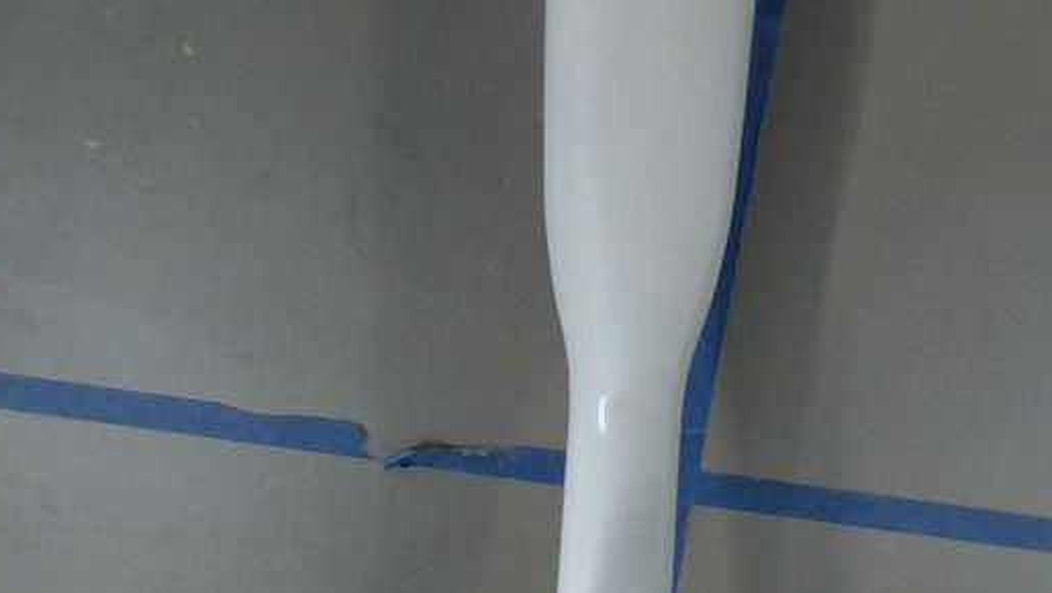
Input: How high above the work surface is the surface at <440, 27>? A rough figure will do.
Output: Approx. 0 millimeters.
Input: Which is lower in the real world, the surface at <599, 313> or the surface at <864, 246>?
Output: The surface at <864, 246>.
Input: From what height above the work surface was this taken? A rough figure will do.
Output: Approx. 239 millimeters.
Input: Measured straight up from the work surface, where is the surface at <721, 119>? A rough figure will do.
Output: Approx. 45 millimeters.
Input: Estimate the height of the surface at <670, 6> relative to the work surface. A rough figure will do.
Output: Approx. 48 millimeters.
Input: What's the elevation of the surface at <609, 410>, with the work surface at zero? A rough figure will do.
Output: Approx. 55 millimeters.
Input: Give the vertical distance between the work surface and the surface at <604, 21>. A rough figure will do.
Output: Approx. 51 millimeters.
